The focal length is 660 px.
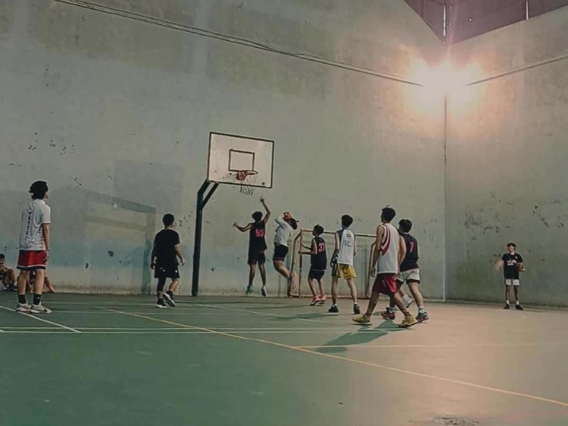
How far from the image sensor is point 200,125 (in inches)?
738

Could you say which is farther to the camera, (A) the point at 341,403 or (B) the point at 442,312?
(B) the point at 442,312

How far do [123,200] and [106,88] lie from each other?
3.02 metres

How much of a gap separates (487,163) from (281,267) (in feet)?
28.0

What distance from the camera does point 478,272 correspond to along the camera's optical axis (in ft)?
72.1

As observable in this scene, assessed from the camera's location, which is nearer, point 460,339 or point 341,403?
point 341,403

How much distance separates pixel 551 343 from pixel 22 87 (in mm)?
13610

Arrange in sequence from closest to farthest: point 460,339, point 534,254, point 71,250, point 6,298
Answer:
point 460,339
point 6,298
point 71,250
point 534,254

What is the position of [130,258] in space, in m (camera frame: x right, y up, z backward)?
(-4.10, -1.21, -17.62)

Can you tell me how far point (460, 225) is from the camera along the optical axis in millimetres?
22609

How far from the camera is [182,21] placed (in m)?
18.7

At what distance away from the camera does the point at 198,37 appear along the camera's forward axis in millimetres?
18922

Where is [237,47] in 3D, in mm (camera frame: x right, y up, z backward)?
(-1372, 4918, -19547)

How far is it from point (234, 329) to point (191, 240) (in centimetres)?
954

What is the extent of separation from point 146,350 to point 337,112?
15737 millimetres

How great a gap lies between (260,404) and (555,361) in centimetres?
413

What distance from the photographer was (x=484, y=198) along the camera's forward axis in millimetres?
21812

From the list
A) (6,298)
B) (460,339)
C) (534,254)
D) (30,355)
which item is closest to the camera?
(30,355)

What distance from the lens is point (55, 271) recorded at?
1655 cm

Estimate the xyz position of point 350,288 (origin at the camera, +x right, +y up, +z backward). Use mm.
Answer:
(1282, -1436, -12586)

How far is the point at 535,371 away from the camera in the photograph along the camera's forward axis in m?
6.09

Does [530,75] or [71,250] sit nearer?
[71,250]

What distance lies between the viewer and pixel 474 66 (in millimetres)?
22672
